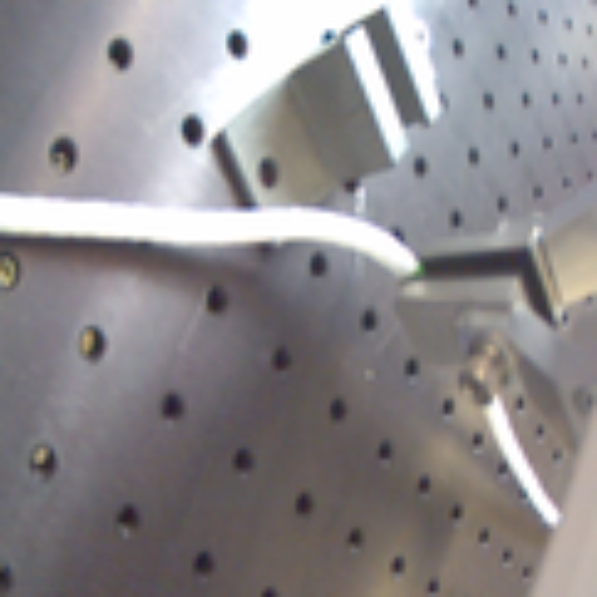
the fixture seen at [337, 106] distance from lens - 14cm
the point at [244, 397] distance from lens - 14cm
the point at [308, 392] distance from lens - 15cm
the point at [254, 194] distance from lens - 14cm
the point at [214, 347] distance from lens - 14cm
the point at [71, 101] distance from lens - 11cm
